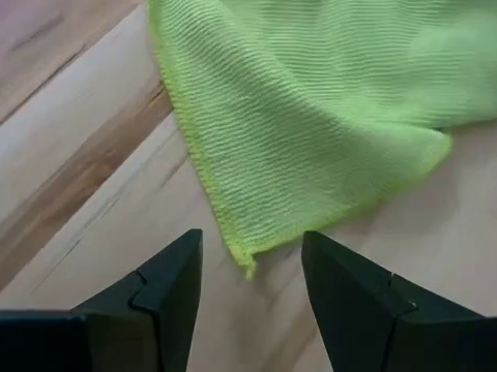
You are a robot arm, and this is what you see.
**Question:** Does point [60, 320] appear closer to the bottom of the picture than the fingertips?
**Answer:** yes

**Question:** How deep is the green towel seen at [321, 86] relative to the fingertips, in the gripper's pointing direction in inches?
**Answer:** 2.1 inches

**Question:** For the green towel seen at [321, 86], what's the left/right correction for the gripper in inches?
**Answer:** 1.2 inches right

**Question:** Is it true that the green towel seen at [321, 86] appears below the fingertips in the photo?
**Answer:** no

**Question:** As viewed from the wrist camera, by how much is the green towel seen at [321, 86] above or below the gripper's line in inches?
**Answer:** 1.9 inches up

